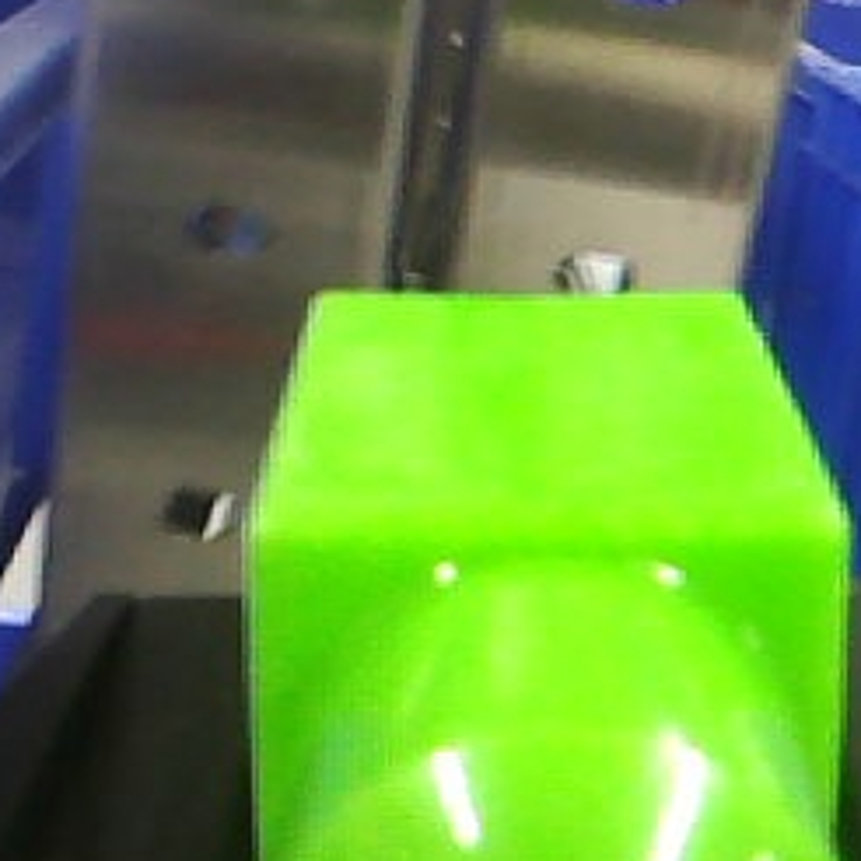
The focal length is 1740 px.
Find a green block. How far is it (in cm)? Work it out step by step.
Pixel: (551, 533)
Opposite edges: (252, 717), (843, 707)
Size in the image = √((843 - 252)² + (717 - 707)²) = 591 px
Physical size ≈ 3.1 cm
Distance from the camera = focal length · physical size / size in the image = 1740 · 3.1 / 591 = 9.1 cm
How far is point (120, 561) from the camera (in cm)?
28.1
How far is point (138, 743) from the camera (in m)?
0.10
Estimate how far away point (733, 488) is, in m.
0.09
